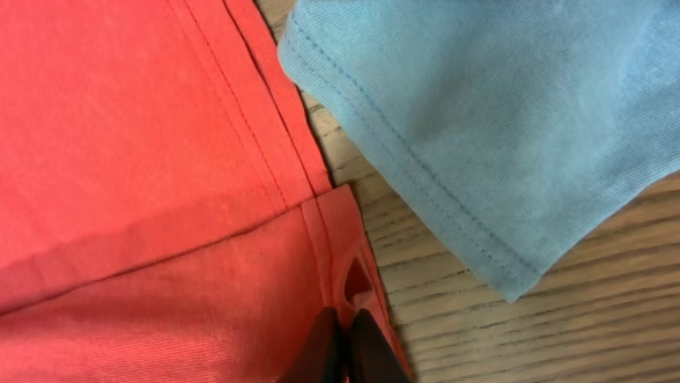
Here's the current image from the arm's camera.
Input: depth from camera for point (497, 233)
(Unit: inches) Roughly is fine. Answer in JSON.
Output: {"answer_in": 5}
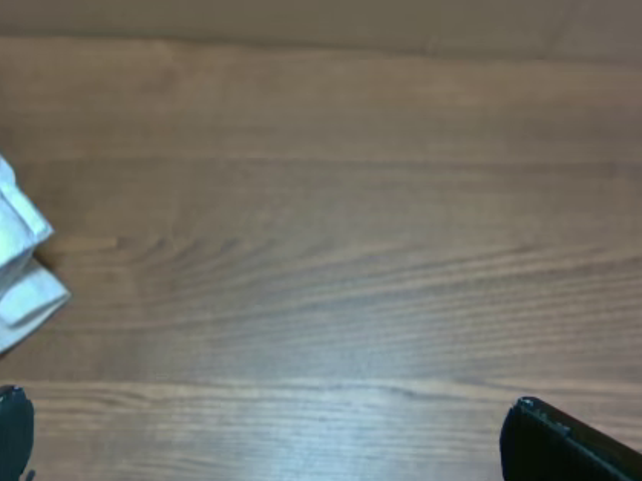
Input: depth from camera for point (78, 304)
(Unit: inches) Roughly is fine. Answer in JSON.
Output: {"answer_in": 15}
